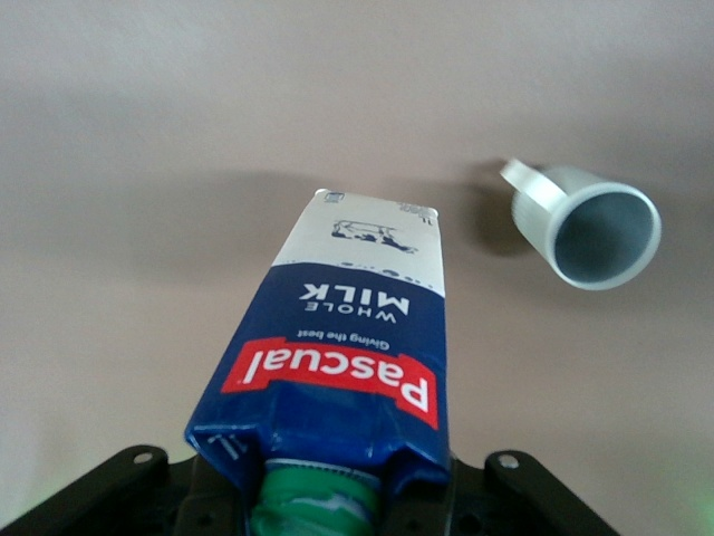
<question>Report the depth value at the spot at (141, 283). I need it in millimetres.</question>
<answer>Roughly 443 millimetres from the viewpoint.</answer>
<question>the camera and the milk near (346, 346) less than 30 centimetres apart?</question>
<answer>Yes</answer>
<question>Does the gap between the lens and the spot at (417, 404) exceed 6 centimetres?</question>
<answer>Yes</answer>
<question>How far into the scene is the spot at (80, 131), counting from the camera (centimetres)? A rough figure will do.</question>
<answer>38 centimetres, roughly.</answer>
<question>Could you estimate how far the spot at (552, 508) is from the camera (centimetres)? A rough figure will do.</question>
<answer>Around 9 centimetres.</answer>
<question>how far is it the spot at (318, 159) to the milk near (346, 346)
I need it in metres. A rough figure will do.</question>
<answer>About 0.30 metres, straight-line.</answer>
